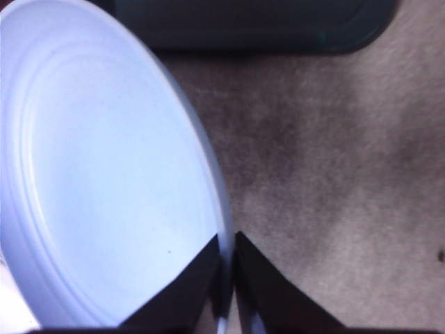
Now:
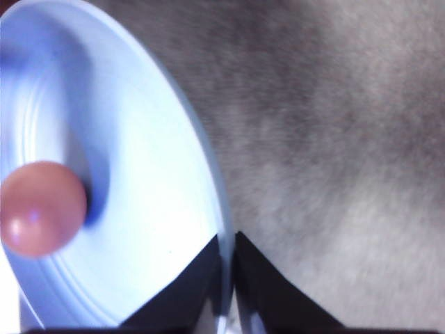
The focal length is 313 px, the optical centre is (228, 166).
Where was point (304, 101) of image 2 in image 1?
[282, 182]
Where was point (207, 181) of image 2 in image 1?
moved
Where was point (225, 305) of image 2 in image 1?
on the gripper
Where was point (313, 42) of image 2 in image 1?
[291, 135]
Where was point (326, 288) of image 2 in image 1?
out of view
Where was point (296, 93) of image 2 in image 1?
[276, 175]
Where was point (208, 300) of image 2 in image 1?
on the gripper
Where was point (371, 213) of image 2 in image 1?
[339, 287]
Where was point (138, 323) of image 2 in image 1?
on the gripper
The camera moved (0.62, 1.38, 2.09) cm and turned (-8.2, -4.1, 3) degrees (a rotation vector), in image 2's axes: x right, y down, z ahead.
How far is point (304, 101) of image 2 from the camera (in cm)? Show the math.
Match in image 1: (282, 182)
Lens distortion: small
With the camera's turn undone = (282, 182) rotated by (8.2, 4.1, -3) degrees = (305, 134)
Disparity in y = 134 - 101 = 33 px
Pixels from centre = 134 - 166 = -32 px
Depth = (focal length * move down - pixels from centre * move ahead) / disparity = (313 * 1.38 - (-32) * 2.09) / 33 = (431.94 - (-66.88)) / 33 = 498.82 / 33 = 15.1 cm
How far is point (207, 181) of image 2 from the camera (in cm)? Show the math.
Match in image 1: it moved, so can't triangulate
Depth: about 9.9 cm
